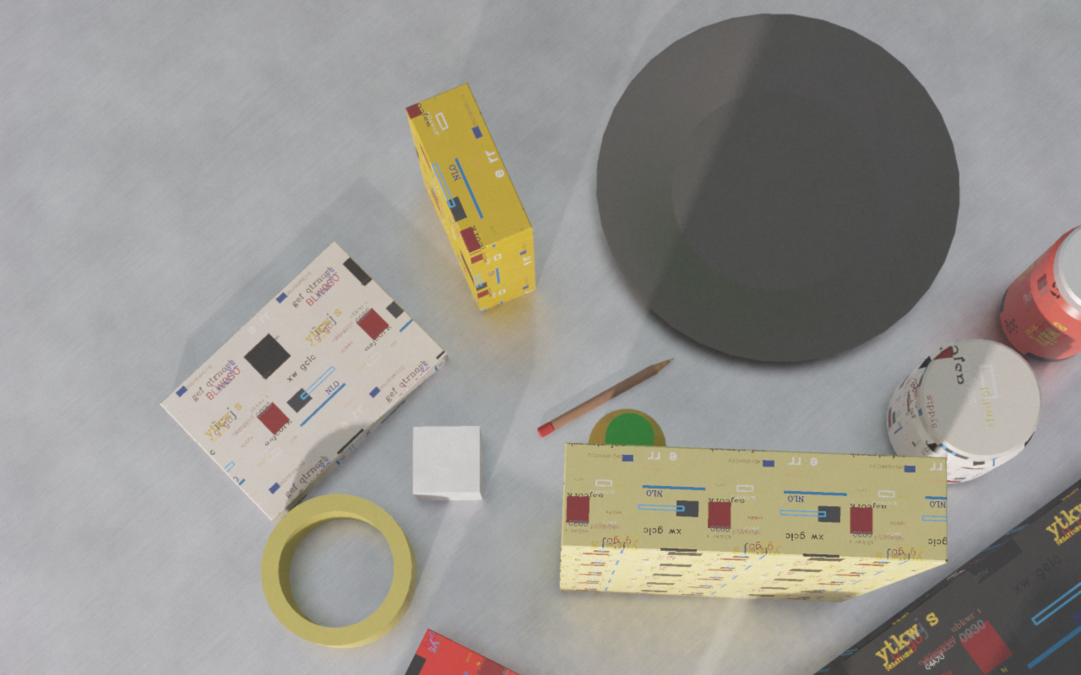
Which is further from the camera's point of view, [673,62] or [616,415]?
[673,62]

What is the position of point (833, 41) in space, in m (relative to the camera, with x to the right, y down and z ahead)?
(0.209, -0.212, 1.251)

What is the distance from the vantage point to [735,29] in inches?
49.32

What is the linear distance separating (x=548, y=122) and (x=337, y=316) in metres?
0.209

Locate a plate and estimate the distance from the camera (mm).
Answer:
(778, 187), 1243 mm

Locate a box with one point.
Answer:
(305,381)

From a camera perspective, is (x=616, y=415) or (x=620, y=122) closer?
(x=616, y=415)

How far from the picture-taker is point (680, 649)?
3.871 ft

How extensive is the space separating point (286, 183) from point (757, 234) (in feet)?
1.106

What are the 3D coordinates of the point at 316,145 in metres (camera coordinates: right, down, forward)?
(-0.161, -0.138, 1.256)

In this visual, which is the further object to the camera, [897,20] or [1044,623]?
[897,20]

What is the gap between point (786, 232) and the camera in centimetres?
123.6

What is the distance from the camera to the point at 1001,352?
43.86 inches

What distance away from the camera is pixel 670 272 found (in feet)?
4.011

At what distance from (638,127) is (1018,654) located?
1.448ft

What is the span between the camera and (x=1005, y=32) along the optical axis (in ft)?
4.166

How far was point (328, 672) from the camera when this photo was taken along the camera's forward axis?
3.867 ft

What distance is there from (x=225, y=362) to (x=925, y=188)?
50.3cm

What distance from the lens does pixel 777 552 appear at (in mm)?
864
